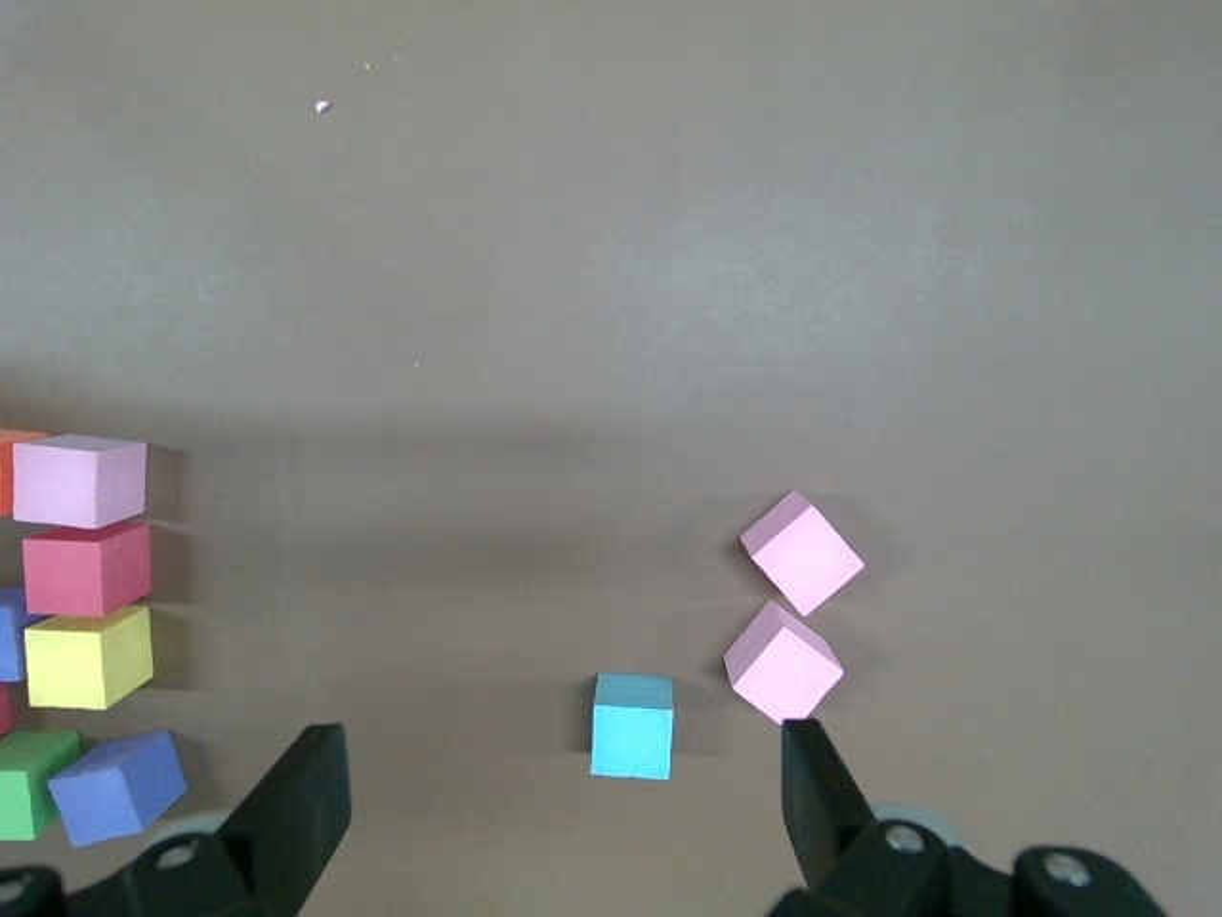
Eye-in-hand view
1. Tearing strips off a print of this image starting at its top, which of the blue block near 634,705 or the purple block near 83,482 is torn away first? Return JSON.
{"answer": "the purple block"}
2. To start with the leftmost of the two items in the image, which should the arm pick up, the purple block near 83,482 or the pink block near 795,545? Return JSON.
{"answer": "the purple block"}
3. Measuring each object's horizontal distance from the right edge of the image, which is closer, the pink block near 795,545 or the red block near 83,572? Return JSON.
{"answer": "the pink block"}
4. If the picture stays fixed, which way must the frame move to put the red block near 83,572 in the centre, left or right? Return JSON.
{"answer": "left"}
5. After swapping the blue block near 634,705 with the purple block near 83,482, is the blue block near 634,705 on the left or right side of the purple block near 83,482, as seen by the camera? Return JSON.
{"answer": "left"}
